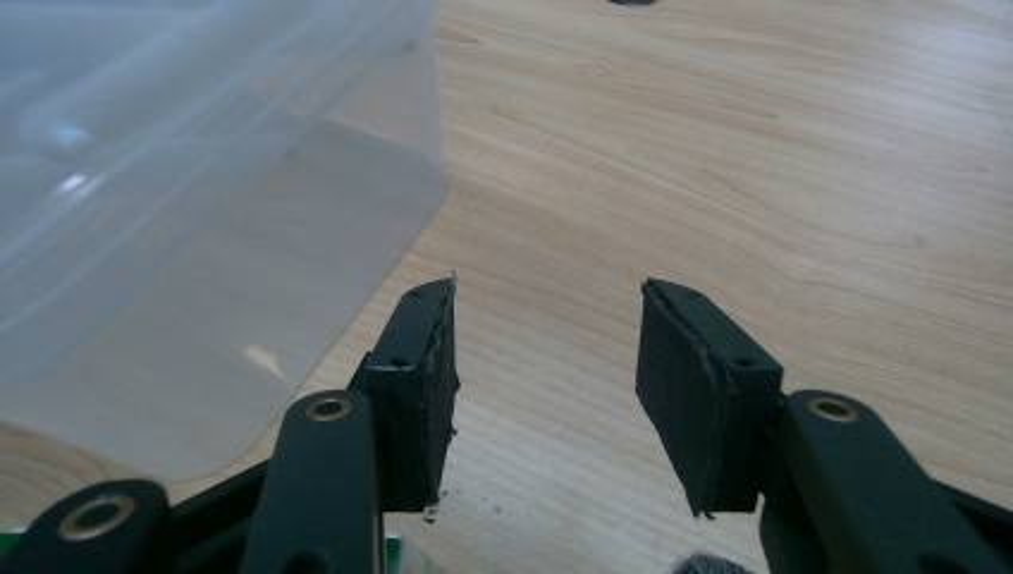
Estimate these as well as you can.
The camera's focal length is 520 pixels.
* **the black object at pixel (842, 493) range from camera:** 0.066m
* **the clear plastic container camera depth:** 0.118m
